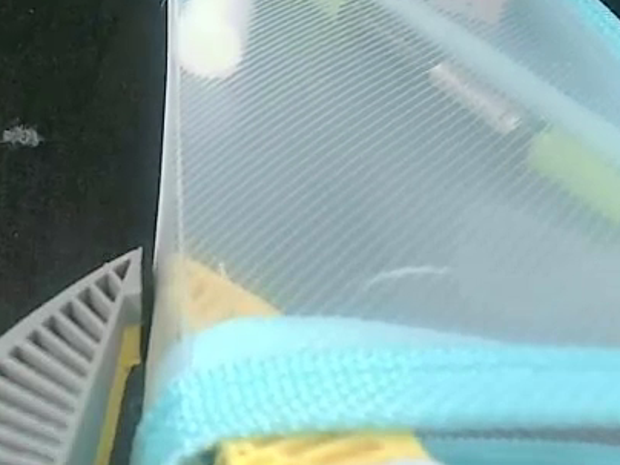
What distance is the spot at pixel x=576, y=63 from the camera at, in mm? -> 253 millimeters
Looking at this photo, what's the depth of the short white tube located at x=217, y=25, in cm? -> 23.2 centimeters
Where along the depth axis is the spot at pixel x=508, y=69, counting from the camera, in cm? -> 25.0 centimeters
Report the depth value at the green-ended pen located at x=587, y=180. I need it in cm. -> 23.4 centimeters
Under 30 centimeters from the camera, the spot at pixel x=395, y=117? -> yep
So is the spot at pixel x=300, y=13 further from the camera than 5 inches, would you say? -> yep
